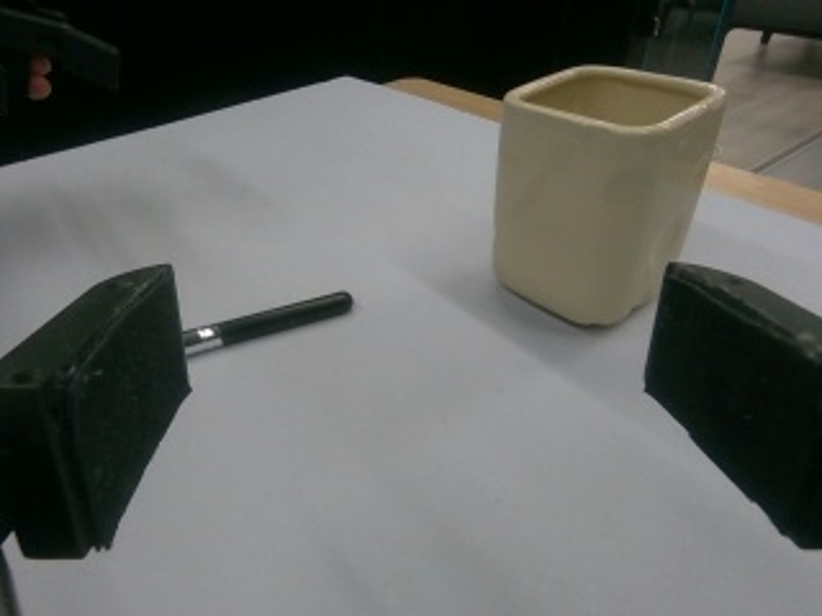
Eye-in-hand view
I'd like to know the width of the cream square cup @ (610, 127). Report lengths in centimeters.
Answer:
9.5
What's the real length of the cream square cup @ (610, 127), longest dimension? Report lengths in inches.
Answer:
5.3
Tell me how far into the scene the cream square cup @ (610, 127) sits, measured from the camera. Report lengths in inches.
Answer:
9.0
